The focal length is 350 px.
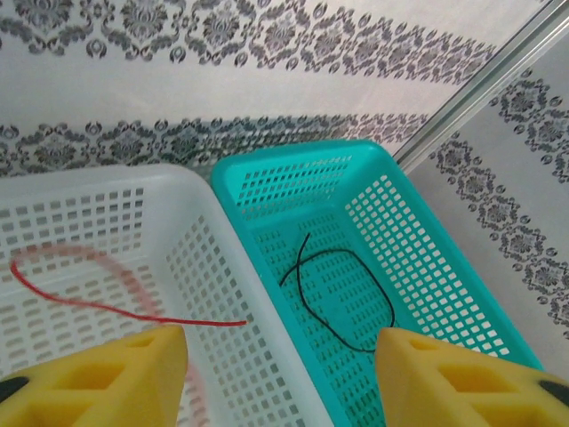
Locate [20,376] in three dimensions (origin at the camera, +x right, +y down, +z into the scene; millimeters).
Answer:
(-48, 30, 65)

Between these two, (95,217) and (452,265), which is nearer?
(95,217)

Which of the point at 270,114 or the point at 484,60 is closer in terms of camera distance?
the point at 270,114

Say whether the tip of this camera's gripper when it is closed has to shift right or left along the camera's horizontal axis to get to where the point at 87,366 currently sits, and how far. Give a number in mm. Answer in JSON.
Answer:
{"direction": "left", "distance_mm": 40}

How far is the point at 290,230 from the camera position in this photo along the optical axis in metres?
0.455

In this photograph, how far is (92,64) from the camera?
25.1 centimetres

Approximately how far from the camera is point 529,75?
1.666 feet

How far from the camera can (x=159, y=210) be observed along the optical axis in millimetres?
315

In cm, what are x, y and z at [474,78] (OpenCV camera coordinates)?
(30.5, -21.4, 53.9)

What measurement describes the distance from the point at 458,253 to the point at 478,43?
0.942ft

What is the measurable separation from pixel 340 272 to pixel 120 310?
263 millimetres

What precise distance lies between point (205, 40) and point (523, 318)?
63.6cm

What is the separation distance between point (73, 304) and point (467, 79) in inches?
23.85

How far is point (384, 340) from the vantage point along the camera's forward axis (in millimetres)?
88

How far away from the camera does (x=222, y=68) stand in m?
0.310

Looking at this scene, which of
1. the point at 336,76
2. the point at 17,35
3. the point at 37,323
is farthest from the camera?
the point at 336,76

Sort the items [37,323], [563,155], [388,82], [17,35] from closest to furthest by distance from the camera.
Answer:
1. [17,35]
2. [37,323]
3. [388,82]
4. [563,155]

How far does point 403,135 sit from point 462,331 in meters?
0.349

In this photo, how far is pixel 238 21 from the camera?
276 millimetres

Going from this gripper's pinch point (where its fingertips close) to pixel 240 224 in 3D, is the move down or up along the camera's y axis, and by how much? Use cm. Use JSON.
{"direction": "up", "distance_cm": 2.7}

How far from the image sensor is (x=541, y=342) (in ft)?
1.847

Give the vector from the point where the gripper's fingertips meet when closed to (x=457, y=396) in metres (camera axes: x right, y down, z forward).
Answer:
(0.030, -0.003, -0.034)

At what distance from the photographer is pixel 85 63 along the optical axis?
24.8 cm

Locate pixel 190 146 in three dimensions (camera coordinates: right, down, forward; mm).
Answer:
(-96, -76, 381)

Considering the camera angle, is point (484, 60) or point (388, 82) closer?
point (388, 82)

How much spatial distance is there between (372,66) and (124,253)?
0.341m

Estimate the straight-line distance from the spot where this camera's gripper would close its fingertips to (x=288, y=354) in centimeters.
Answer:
17.7
